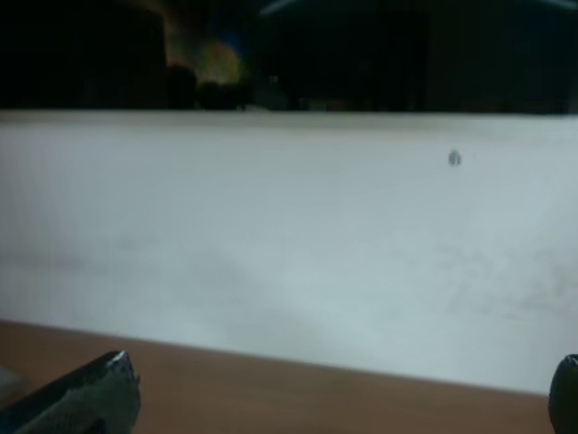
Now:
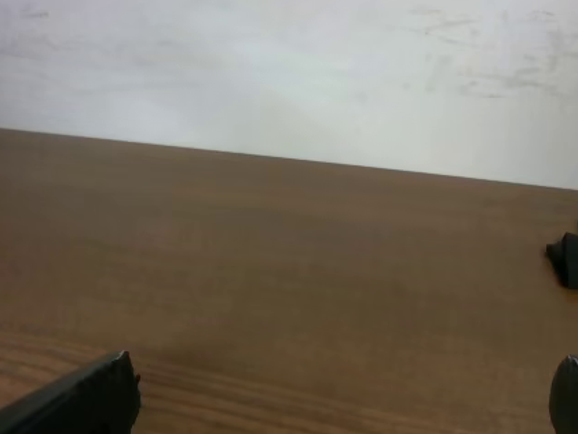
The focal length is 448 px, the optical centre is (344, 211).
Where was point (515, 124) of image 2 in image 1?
[533, 341]
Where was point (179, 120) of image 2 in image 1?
[233, 329]
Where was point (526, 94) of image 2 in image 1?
[539, 315]
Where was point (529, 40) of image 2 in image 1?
[535, 272]
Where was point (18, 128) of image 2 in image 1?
[94, 330]
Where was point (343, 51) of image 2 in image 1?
[377, 277]
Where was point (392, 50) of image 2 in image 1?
[419, 277]
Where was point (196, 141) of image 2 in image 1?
[246, 347]
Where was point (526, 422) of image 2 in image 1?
out of view
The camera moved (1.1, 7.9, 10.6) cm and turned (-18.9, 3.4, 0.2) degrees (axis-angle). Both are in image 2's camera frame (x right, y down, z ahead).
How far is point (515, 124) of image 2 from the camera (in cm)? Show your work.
Match in image 1: (533, 341)
Lens distortion: small
Corrected for the turn = (533, 341) rotated by (18.9, -3.4, -0.2) degrees = (496, 188)
Disparity in y = 188 − 124 = 64 px
Pixels from centre = 188 − 211 = -23 px
Depth = (focal length × move down − pixels from centre × move ahead) / disparity = (448 × 7.9 − (-23) × 10.6) / 64 = (3539.2 − (-243.8)) / 64 = 3783 / 64 = 59.1 cm
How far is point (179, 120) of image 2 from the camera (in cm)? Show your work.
Match in image 1: (233, 329)
Lens distortion: small
Corrected for the turn = (233, 329) rotated by (18.9, -3.4, -0.2) degrees = (208, 180)
Disparity in y = 180 − 120 = 60 px
Pixels from centre = 180 − 211 = -31 px
Depth = (focal length × move down − pixels from centre × move ahead) / disparity = (448 × 7.9 − (-31) × 10.6) / 60 = (3539.2 − (-328.6)) / 60 = 3867.8 / 60 = 64.5 cm
